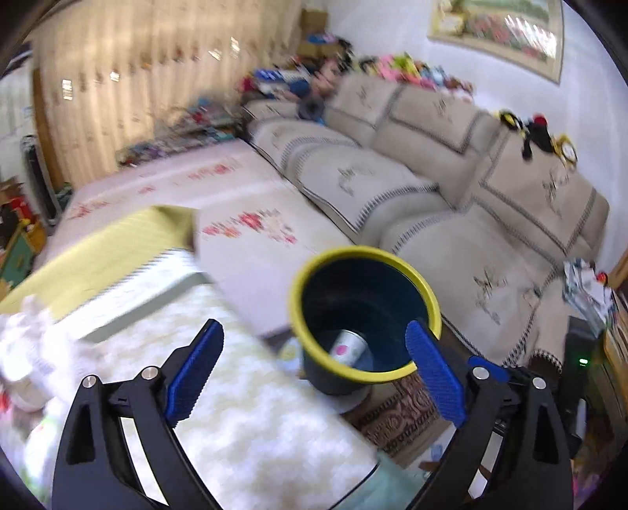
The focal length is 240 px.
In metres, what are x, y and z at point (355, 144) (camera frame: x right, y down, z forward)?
(0.320, -0.839, 1.603)

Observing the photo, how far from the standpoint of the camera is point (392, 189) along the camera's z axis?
101.7 cm

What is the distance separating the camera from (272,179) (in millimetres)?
1593

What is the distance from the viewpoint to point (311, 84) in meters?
1.846

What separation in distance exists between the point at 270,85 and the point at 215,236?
1591 mm

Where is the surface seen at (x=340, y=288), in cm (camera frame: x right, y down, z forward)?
(5.7, 5.8, 46.9)

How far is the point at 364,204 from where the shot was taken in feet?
3.327

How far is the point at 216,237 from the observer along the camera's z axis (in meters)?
1.134

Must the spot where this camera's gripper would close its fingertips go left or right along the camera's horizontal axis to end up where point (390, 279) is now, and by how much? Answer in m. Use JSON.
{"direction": "right", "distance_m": 0.150}

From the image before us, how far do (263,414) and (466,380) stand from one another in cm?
19.1

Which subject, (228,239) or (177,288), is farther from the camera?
(228,239)

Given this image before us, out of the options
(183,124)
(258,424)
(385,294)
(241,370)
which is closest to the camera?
(258,424)

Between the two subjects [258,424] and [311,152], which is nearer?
[258,424]

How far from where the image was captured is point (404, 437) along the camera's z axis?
704mm

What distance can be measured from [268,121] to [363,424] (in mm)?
2080

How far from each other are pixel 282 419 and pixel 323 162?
1258 mm

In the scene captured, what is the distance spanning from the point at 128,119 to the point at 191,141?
2.996 ft

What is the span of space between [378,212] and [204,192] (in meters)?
1.099

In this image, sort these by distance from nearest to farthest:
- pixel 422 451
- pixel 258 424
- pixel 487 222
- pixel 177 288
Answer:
pixel 258 424 → pixel 177 288 → pixel 422 451 → pixel 487 222

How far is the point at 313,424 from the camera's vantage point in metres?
0.187

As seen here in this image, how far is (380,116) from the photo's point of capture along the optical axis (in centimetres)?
147.4

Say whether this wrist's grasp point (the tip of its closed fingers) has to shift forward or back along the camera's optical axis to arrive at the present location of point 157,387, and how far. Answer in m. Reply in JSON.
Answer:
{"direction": "back", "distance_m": 0.070}

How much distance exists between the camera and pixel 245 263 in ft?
3.402

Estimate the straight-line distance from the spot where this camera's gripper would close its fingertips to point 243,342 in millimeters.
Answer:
141

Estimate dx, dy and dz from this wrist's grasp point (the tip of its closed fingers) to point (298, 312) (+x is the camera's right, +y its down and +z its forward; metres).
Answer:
(-0.018, 0.038, 0.192)

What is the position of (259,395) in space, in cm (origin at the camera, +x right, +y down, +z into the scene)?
(-5.0, 13.1, 20.1)

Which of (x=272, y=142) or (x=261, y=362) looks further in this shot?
(x=272, y=142)
